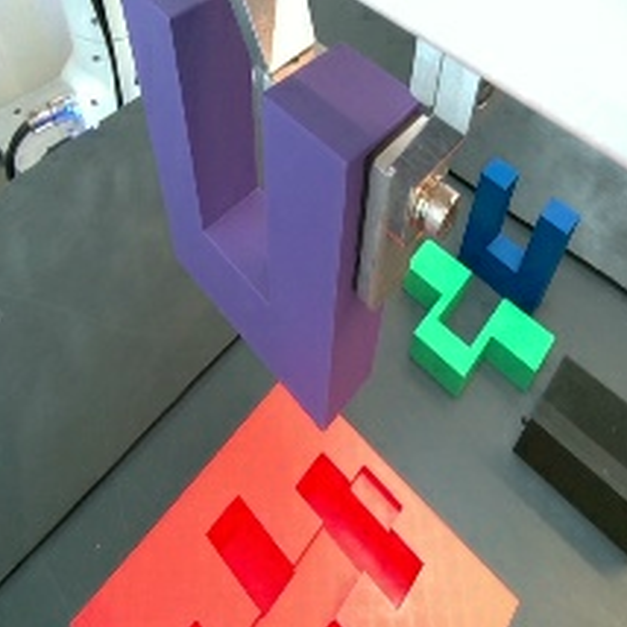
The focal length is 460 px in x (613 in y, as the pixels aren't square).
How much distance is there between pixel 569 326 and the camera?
52.2 centimetres

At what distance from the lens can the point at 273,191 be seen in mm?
141

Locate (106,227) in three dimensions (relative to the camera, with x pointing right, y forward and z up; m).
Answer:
(-0.192, 0.423, 0.060)

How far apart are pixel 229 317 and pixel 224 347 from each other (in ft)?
0.931

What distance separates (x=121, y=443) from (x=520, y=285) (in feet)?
1.439

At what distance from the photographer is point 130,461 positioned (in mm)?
435

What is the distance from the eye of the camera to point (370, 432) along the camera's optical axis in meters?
0.454

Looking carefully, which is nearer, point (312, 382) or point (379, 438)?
point (312, 382)

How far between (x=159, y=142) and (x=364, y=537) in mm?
305

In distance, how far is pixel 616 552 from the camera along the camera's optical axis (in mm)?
400

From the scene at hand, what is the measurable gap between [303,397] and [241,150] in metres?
0.082

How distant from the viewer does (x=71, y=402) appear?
405 mm

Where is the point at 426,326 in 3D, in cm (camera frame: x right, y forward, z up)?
(11.8, 48.0, -1.1)

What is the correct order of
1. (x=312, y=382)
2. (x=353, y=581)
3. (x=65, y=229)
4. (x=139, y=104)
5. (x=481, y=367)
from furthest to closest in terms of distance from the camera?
1. (x=481, y=367)
2. (x=139, y=104)
3. (x=65, y=229)
4. (x=353, y=581)
5. (x=312, y=382)

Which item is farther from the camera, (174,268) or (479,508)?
(174,268)

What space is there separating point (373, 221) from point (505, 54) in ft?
0.189

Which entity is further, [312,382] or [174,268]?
[174,268]

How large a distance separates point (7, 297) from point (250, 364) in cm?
22.7

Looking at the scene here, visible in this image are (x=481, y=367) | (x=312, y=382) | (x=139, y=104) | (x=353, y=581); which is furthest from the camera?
(x=481, y=367)

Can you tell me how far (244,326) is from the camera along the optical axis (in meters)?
0.206

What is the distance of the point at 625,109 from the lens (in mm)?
62

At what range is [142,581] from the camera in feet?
1.085

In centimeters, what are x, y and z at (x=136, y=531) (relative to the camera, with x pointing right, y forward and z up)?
(-15.8, 40.2, -14.6)
